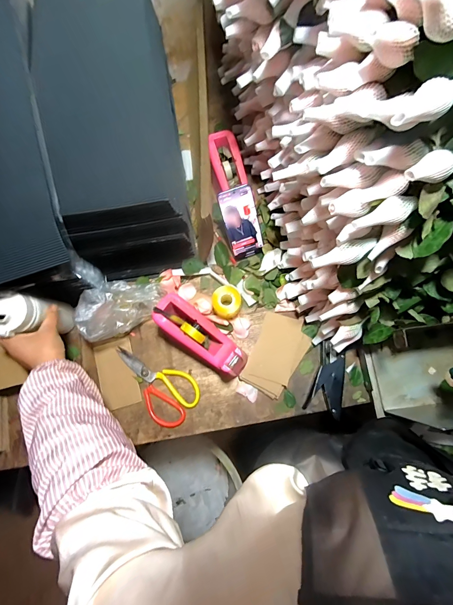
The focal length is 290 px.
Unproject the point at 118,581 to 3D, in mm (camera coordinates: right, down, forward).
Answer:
(-85, 220, 232)

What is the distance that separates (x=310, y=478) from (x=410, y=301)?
330 mm

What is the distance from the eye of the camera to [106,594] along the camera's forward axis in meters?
0.227

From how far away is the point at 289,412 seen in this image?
600mm

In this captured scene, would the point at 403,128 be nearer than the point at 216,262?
Yes

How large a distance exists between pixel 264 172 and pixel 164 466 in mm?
1149

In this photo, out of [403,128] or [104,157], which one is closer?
[403,128]

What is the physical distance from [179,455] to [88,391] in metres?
0.910

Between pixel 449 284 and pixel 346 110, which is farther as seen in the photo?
pixel 449 284

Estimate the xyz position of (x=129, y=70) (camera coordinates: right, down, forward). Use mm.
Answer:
(-180, -431, 548)

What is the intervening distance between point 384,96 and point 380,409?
0.529 meters

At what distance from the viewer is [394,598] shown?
0.194 m

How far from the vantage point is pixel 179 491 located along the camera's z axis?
3.945ft

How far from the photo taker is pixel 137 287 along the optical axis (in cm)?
62.7

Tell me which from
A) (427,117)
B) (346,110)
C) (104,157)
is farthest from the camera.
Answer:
(104,157)

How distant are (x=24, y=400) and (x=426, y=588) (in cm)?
46.3

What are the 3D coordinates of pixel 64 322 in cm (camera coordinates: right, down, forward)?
(-33.0, 4.0, 59.9)

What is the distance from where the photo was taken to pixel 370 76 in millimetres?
301

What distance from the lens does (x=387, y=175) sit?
35.1cm

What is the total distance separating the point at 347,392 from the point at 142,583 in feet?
1.637

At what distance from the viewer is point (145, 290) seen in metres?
0.613

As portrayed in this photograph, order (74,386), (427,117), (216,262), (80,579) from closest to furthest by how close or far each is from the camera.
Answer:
(80,579), (427,117), (74,386), (216,262)

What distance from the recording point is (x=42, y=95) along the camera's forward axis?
487mm
